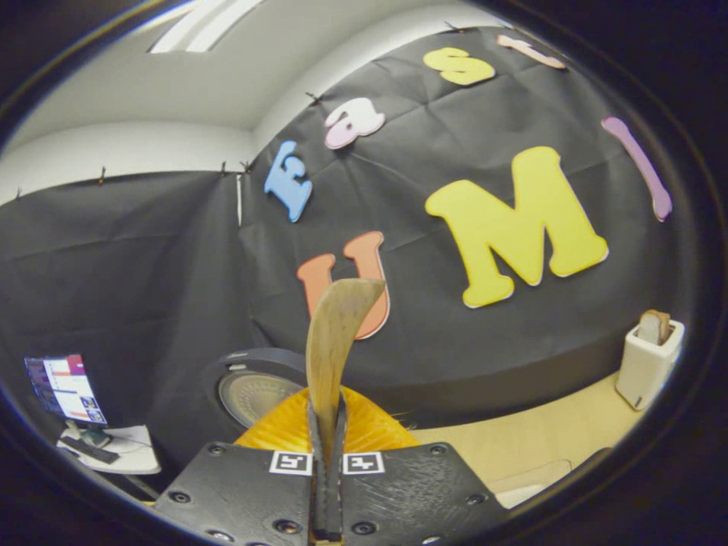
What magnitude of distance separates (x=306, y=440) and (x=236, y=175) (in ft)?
4.870

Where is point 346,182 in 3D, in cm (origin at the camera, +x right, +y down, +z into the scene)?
(-4.7, -34.8, 79.3)

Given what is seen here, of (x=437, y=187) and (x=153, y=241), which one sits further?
(x=153, y=241)

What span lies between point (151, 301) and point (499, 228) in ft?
3.878

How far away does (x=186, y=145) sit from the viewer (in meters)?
1.286

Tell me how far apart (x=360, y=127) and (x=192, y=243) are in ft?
2.872

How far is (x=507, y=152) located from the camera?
47.1 centimetres

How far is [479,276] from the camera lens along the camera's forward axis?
550 mm

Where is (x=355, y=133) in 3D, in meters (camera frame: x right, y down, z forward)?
(-0.008, -0.551, 0.743)

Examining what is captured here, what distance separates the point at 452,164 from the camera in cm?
57.0

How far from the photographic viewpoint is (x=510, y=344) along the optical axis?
1.608 ft

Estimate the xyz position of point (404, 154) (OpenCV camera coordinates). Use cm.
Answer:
(13.0, -39.3, 65.2)

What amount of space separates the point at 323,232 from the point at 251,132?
5.384ft

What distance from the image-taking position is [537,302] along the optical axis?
0.461m

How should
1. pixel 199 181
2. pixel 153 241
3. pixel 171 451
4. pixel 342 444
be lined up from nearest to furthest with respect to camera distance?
1. pixel 342 444
2. pixel 171 451
3. pixel 153 241
4. pixel 199 181

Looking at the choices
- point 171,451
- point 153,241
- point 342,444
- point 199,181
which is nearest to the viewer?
point 342,444

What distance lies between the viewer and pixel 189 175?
3.222 ft

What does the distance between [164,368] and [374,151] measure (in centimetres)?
116.4

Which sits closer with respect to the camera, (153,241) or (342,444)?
(342,444)

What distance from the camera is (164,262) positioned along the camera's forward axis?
796 mm

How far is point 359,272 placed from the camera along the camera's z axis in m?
0.768

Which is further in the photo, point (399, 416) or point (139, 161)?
point (139, 161)

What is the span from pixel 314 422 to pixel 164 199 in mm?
1294
